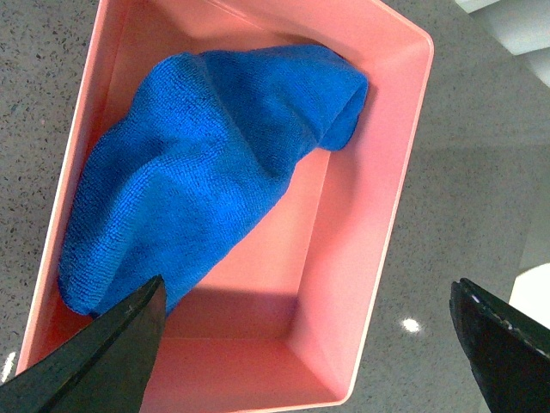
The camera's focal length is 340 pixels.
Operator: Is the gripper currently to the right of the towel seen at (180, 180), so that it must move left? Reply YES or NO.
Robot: YES
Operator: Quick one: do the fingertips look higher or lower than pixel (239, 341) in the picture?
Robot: Higher
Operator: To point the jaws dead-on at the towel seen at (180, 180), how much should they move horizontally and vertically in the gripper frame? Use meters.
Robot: 0.068m left; 0.022m down
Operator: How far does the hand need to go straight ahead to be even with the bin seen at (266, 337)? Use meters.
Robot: 0.166m
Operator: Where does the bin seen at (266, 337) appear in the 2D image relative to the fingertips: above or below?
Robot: Below
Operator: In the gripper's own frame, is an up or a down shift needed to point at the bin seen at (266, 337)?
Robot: Down
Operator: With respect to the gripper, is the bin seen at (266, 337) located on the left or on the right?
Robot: Left
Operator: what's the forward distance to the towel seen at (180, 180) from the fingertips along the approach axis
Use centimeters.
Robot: 12.2cm
